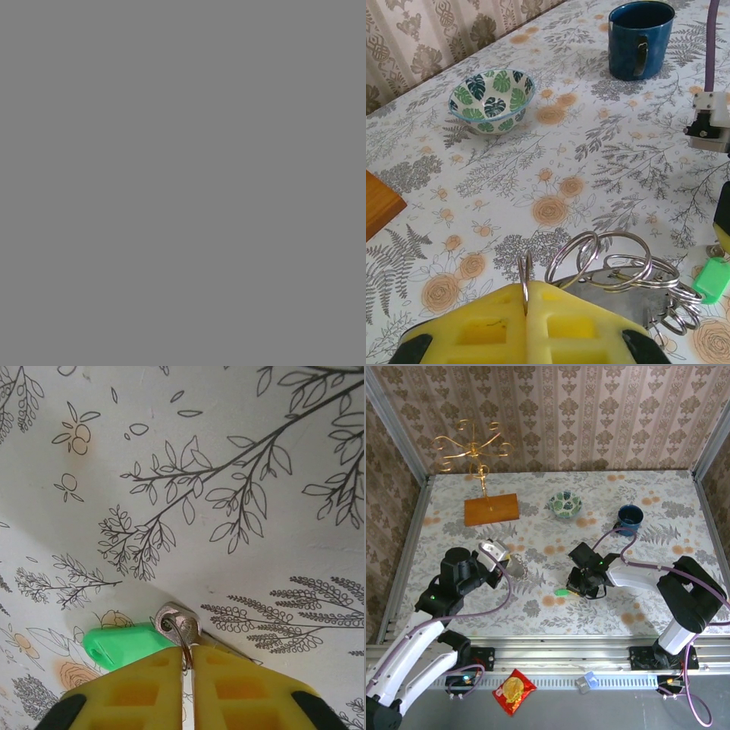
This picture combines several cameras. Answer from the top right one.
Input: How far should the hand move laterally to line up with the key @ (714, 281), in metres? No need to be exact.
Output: 0.17 m right, roughly.
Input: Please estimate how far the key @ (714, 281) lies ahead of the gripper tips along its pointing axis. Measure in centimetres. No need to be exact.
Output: Around 14 cm forward.
